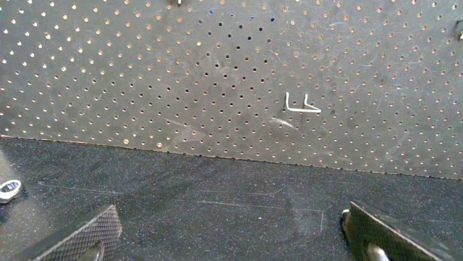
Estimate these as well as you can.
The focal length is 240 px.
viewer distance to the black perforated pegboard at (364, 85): 0.327m
